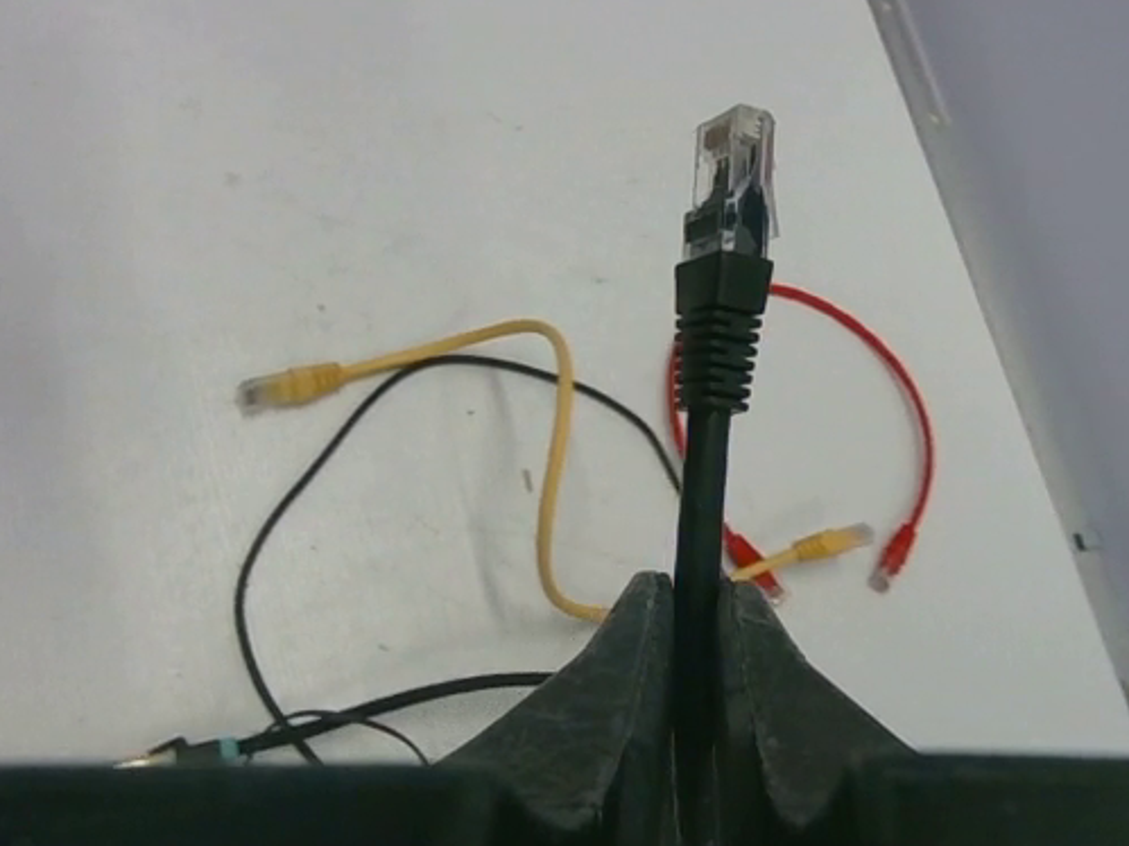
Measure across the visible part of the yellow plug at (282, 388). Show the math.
Physical span ≈ 4.6 cm
Edges: (237, 400), (345, 373)
Span in the image = √((345 - 237)² + (400 - 373)²) = 111 px
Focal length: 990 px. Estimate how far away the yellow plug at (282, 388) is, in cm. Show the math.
Depth = focal length · physical span / span in the image = 990 · 4.6 / 111 = 41.0 cm
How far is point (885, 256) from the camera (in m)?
0.647
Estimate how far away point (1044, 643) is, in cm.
60.8
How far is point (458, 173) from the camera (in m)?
0.510
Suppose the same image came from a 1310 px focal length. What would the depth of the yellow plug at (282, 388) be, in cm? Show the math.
Depth = focal length · physical span / span in the image = 1310 · 4.6 / 111 = 54.3 cm
